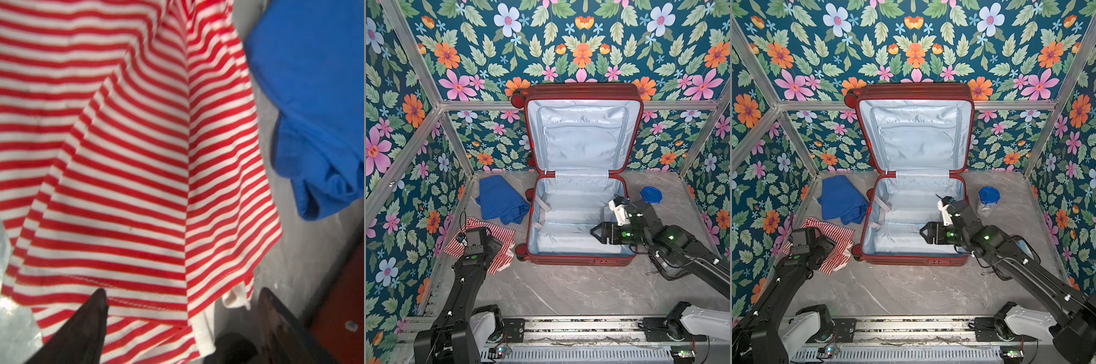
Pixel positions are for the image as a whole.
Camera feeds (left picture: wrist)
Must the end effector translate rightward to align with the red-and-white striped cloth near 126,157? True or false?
false
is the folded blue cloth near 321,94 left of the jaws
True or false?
false
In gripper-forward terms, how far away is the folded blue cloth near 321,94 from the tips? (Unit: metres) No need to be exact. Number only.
0.17
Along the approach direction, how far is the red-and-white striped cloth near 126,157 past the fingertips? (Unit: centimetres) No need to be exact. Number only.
7
